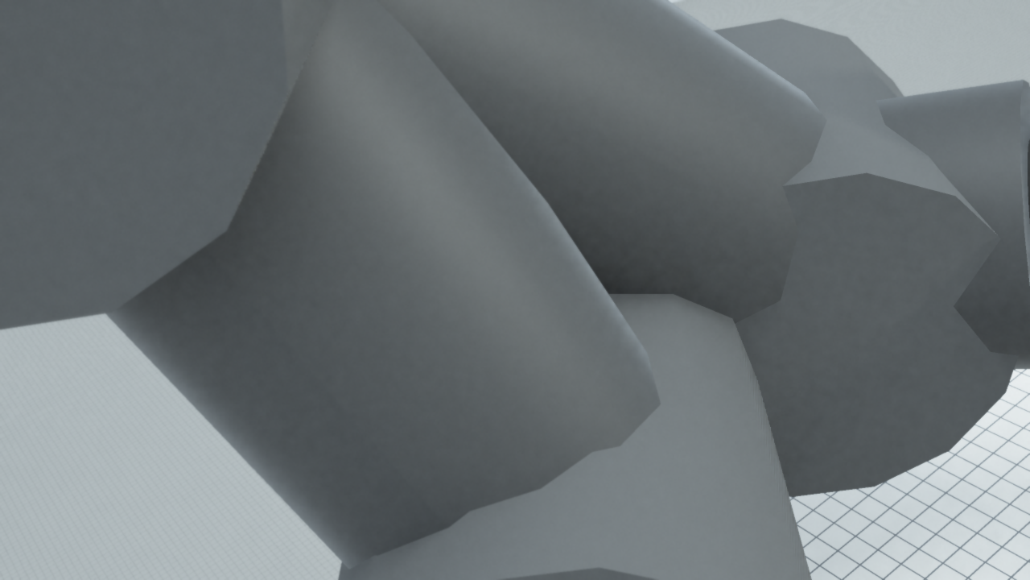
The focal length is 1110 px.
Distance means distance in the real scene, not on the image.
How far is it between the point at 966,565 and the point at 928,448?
0.09 meters

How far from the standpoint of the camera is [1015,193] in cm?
27.5

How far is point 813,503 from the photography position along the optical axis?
0.42 m

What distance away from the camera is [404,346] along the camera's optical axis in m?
0.19

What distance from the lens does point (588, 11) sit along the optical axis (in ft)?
0.72

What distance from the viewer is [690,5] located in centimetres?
286.3

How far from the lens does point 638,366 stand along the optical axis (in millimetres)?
228

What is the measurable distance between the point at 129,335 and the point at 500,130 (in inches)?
3.04

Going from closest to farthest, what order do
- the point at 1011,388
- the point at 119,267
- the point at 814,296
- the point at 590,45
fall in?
1. the point at 119,267
2. the point at 590,45
3. the point at 814,296
4. the point at 1011,388

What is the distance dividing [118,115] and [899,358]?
0.719 ft

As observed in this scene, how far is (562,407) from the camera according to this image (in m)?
0.21

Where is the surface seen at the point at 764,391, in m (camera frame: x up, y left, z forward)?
(-0.027, -0.068, 0.302)

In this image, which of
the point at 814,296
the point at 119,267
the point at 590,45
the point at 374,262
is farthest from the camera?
the point at 814,296

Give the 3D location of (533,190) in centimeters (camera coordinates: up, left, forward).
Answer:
(2.0, -0.4, 21.9)

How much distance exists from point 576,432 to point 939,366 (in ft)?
0.44

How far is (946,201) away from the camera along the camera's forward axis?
0.27m

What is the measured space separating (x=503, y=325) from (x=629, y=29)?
7.4 centimetres

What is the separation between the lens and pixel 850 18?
2.59m

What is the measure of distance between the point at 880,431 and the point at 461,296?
16.6 centimetres

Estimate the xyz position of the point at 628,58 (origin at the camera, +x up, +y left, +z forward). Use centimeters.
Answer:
(4.7, -2.3, 22.7)

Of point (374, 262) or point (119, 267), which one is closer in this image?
point (119, 267)

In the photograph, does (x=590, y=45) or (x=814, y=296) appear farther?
(x=814, y=296)

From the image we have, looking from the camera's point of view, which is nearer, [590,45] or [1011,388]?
[590,45]
